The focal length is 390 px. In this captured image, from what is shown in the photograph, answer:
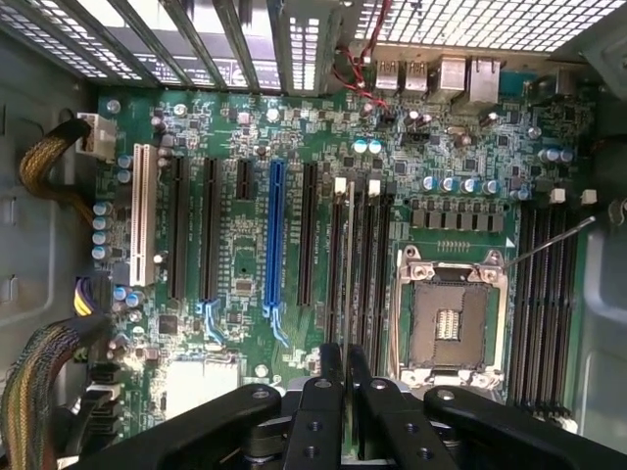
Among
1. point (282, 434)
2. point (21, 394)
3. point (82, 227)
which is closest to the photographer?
point (282, 434)

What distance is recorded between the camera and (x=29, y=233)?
19.8cm

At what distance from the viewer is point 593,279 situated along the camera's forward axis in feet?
0.829

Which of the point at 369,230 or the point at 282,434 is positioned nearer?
the point at 282,434

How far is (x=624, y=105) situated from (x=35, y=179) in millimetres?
327

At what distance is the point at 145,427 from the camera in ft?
0.825

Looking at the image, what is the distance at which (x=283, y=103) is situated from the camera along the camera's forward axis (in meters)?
0.245

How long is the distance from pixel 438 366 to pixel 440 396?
165mm

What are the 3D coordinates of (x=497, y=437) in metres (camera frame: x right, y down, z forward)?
(0.042, 0.045, 0.087)

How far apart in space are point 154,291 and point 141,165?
80 millimetres

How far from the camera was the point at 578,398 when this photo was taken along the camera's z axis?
256mm

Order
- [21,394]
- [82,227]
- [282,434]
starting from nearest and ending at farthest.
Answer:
[282,434]
[21,394]
[82,227]

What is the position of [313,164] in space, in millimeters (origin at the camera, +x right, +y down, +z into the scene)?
(0, -46, 236)

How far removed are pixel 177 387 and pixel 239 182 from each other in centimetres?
13.6

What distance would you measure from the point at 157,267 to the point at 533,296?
24.5 cm

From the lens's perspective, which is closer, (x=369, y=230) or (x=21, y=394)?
(x=21, y=394)

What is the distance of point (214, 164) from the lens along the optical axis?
0.235 m

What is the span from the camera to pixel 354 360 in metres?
0.133

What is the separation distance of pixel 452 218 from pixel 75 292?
0.229m

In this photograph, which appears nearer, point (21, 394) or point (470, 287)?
point (21, 394)

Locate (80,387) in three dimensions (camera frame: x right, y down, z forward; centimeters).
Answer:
(-15.0, 9.6, 24.6)

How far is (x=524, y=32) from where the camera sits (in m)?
0.189

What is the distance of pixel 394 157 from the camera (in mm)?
249
